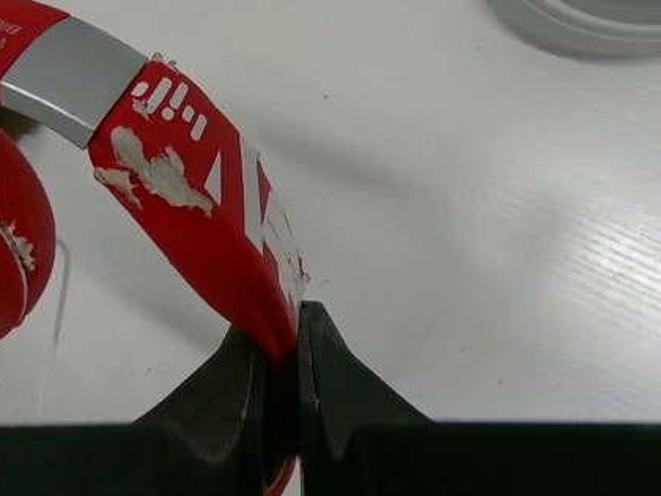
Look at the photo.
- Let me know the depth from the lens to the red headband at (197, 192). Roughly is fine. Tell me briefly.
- That's 4 inches.
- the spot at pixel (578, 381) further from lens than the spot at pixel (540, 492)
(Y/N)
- Y
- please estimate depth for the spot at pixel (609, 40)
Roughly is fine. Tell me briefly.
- 12 inches from the camera.
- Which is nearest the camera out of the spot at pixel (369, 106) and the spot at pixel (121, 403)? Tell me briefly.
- The spot at pixel (369, 106) is closer to the camera.
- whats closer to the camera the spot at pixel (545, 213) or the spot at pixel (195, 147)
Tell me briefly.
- It's the spot at pixel (195, 147).
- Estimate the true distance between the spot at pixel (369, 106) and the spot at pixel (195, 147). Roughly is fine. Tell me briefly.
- About 12 inches.
